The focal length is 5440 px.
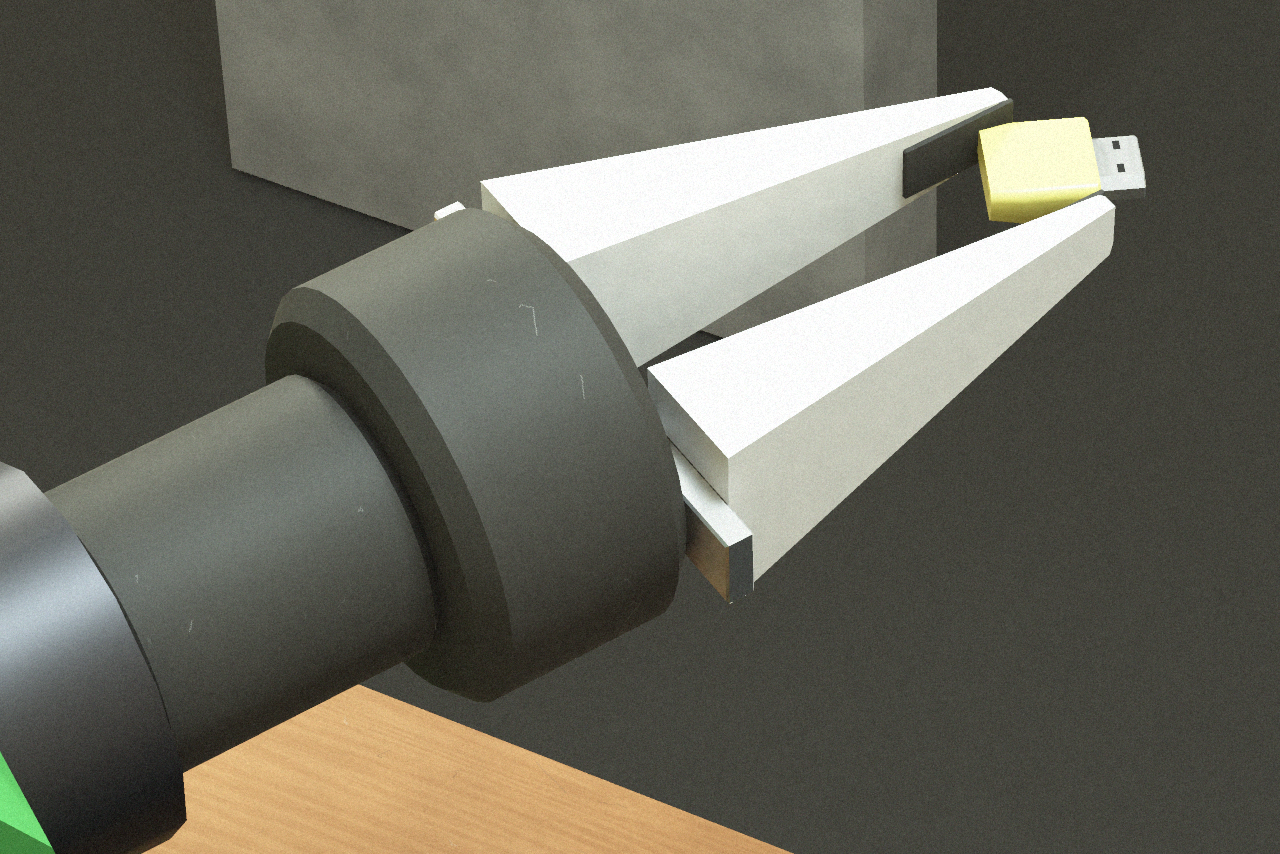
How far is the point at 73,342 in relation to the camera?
2.39m

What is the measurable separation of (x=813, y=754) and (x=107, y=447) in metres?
0.36

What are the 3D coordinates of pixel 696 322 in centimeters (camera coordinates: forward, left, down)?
(102.3, -1.1, -2.0)

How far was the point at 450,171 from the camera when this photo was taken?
2.40 meters

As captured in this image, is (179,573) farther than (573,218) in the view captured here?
No

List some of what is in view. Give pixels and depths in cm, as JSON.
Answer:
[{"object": "plug", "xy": [1054, 167], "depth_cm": 102.3}]

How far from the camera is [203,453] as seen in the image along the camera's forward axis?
950 mm

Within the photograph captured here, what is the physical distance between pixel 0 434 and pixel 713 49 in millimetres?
353

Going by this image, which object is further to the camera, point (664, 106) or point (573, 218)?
point (664, 106)

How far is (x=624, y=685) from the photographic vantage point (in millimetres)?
2208

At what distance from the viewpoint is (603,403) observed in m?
0.95

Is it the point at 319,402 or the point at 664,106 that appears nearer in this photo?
the point at 319,402

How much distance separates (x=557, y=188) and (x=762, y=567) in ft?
0.26

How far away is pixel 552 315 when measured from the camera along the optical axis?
952 mm

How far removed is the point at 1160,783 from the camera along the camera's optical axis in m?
2.15

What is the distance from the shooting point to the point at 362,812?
3.988 feet

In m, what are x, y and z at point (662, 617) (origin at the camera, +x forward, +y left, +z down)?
(2.239, -0.009, 0.078)

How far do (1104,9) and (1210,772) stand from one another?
0.52m
